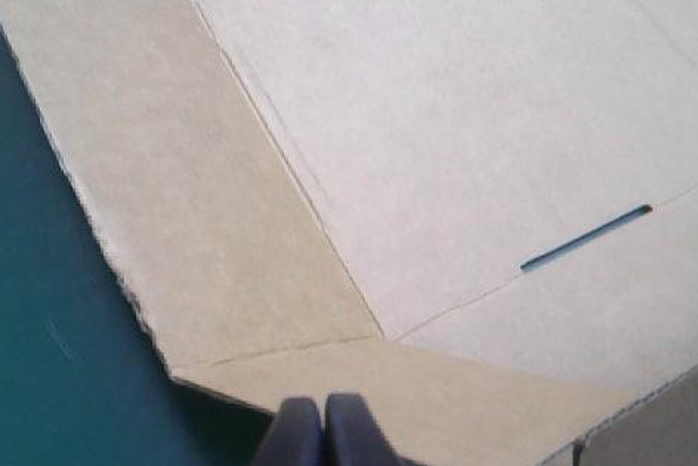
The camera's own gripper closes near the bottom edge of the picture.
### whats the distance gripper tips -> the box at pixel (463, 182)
0.187 m.

